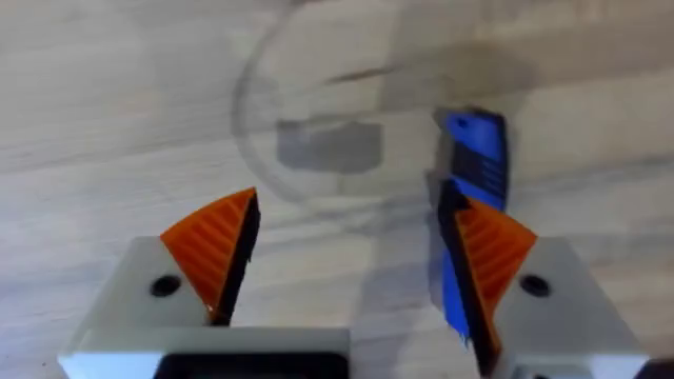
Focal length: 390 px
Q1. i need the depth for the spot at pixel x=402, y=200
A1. 0.338m.

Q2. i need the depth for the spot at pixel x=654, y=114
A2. 0.319m.

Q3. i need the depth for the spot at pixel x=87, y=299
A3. 0.363m.

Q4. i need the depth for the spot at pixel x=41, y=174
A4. 0.321m.

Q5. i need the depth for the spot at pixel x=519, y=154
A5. 0.327m.

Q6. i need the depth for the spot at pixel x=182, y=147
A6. 0.317m.

